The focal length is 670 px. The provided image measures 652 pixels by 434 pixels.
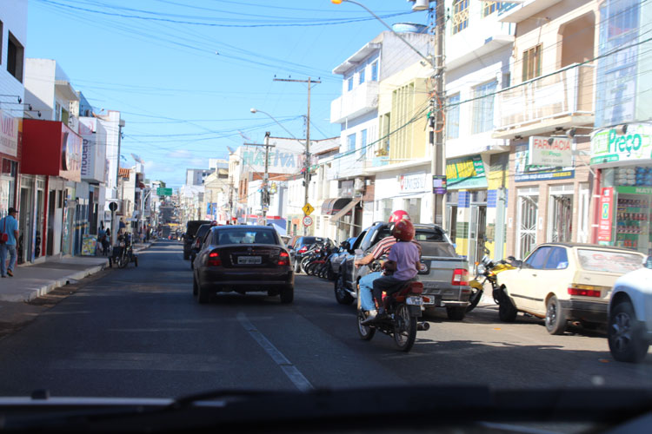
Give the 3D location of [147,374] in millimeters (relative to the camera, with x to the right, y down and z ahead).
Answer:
(-1825, 1612, 6871)

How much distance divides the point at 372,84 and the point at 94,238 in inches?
686

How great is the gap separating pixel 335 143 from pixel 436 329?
58591 millimetres

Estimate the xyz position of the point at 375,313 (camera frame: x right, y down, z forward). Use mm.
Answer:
(670, 1322, 9172)

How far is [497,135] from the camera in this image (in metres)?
21.7

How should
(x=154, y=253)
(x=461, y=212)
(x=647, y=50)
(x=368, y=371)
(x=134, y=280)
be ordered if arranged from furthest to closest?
(x=154, y=253)
(x=461, y=212)
(x=134, y=280)
(x=647, y=50)
(x=368, y=371)

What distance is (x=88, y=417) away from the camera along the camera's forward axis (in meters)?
2.33

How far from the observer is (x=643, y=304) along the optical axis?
8.30 m

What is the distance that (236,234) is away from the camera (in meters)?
14.4

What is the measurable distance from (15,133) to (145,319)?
1380 centimetres

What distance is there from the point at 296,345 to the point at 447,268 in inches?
172

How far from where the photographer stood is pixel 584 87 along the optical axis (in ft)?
60.7

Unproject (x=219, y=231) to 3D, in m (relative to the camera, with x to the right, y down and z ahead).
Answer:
(-2.27, 0.31, 14.34)

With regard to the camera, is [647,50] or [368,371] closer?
[368,371]

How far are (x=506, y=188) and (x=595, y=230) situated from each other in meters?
5.23

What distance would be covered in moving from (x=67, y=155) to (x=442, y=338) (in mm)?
19315

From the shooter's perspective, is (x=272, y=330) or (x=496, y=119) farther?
(x=496, y=119)

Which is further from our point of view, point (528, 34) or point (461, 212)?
point (461, 212)

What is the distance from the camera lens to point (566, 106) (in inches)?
736

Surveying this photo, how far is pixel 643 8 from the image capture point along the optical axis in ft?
52.6

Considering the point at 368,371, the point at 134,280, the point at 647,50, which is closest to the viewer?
the point at 368,371

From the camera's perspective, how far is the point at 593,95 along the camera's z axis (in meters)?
18.3

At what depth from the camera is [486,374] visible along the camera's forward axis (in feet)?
24.2
